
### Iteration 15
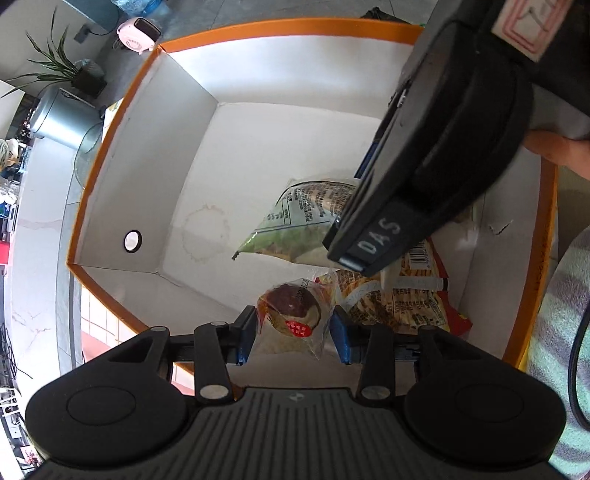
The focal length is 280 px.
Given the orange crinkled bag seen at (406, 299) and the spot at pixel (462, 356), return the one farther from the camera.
orange crinkled bag seen at (406, 299)

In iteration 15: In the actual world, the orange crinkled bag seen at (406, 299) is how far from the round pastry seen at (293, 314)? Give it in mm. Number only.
57

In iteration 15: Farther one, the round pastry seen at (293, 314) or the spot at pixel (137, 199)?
spot at pixel (137, 199)


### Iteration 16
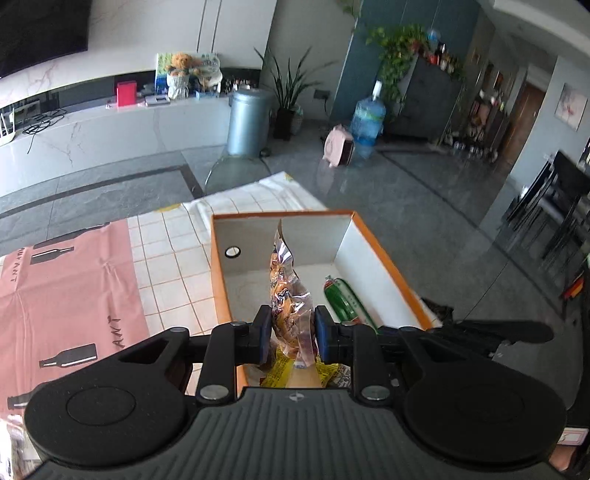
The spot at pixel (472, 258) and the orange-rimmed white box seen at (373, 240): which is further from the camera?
spot at pixel (472, 258)

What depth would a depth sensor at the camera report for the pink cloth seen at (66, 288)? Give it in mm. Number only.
306

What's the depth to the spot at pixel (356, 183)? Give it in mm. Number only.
1627

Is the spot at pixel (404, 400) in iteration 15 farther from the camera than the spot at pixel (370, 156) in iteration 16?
No

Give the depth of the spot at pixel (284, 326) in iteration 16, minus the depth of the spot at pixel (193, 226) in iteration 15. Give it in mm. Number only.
-84

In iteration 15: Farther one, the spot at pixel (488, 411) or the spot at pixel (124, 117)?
spot at pixel (124, 117)

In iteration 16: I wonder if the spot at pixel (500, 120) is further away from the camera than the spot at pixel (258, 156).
Yes

